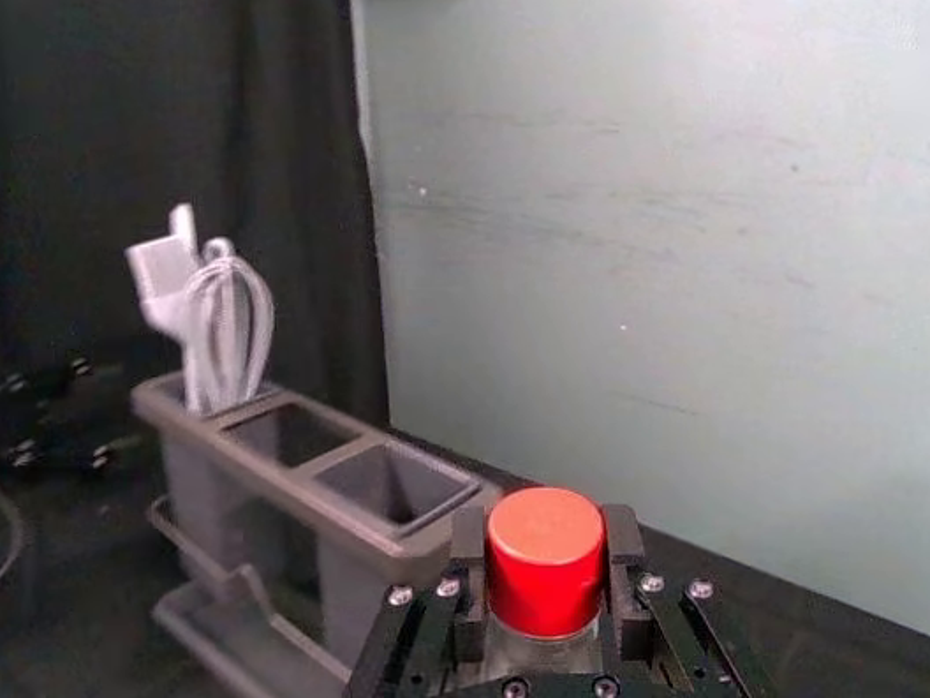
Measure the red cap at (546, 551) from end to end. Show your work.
True span ≈ 3.0 cm
Edge pixels: (546, 487), (546, 638)
Span in pixels = 638 − 487 = 151 px
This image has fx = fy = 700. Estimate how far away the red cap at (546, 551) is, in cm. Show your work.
Distance from the camera = focal length × true span ÷ span in pixels = 700 × 3.0 ÷ 151 = 13.9 cm
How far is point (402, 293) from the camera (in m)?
1.07
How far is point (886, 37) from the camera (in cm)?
62.7
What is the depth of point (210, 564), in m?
0.39
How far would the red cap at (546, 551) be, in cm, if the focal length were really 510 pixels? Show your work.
Distance from the camera = focal length × true span ÷ span in pixels = 510 × 3.0 ÷ 151 = 10.1 cm
